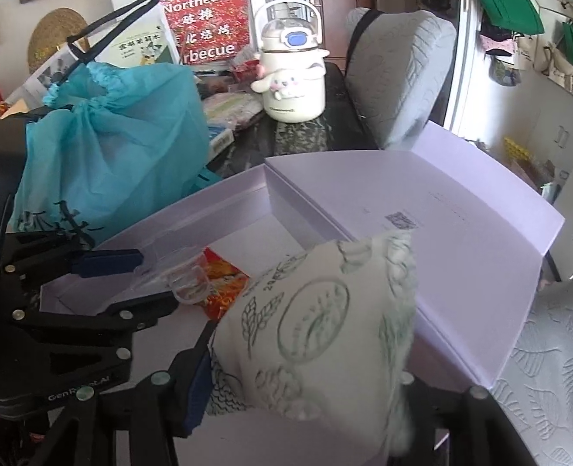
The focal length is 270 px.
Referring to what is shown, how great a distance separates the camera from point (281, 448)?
121mm

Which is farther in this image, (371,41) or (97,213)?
(371,41)

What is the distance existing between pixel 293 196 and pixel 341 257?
0.380ft

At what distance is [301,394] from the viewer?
6.8 centimetres

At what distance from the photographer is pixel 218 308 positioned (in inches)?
6.92

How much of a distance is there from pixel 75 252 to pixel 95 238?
0.031m

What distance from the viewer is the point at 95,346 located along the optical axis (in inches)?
3.59

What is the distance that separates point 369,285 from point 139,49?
675mm

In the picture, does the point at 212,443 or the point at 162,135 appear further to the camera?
the point at 162,135

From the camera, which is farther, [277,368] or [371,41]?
[371,41]

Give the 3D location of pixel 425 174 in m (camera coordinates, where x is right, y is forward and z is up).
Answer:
(0.155, 0.267, 0.068)

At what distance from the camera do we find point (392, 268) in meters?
0.077

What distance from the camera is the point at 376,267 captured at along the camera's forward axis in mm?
79

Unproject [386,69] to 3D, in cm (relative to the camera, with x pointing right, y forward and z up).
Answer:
(16.6, 36.4, 27.4)

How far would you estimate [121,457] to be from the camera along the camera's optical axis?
0.109m

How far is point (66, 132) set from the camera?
13.1 cm

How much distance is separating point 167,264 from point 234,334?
127mm

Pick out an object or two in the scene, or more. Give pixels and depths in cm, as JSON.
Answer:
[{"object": "stand", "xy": [185, 280], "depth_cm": 17.4}]
